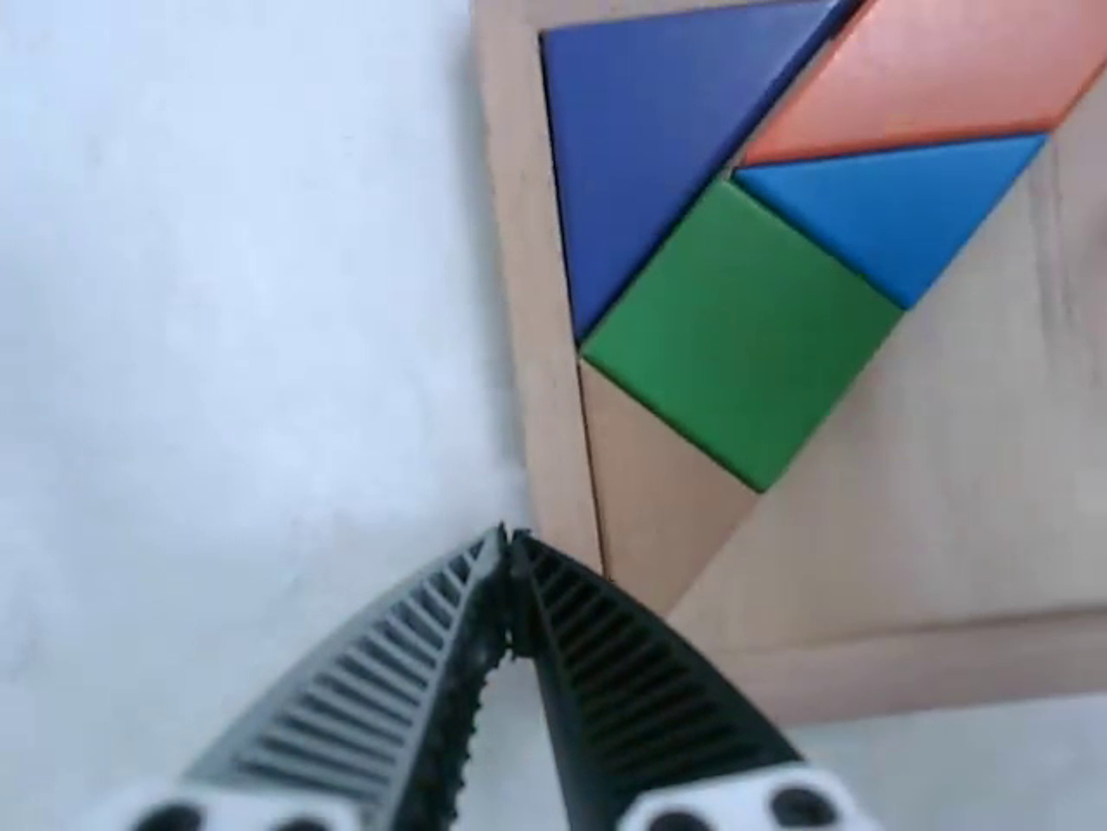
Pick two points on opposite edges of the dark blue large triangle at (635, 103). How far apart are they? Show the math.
True size ≈ 3.5 cm
Edges: (548, 32), (717, 170)
Apparent size = √((717 − 548)² + (170 − 32)²) = 218 px
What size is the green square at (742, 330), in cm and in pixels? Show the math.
True size ≈ 3.7 cm
Edges: (670, 425), (811, 241)
Apparent size = √((811 − 670)² + (425 − 241)²) = 232 px
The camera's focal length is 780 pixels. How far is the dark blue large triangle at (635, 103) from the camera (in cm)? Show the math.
Depth = focal length × true size ÷ apparent size = 780 × 3.5 ÷ 218 = 12.5 cm
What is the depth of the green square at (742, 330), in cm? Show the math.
Depth = focal length × true size ÷ apparent size = 780 × 3.7 ÷ 232 = 12.4 cm
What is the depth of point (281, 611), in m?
0.13
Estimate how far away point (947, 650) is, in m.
0.13
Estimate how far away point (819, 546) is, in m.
0.13
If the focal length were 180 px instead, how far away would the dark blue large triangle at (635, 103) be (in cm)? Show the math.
Depth = focal length × true size ÷ apparent size = 180 × 3.5 ÷ 218 = 2.9 cm
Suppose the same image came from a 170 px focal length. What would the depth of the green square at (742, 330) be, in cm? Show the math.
Depth = focal length × true size ÷ apparent size = 170 × 3.7 ÷ 232 = 2.7 cm
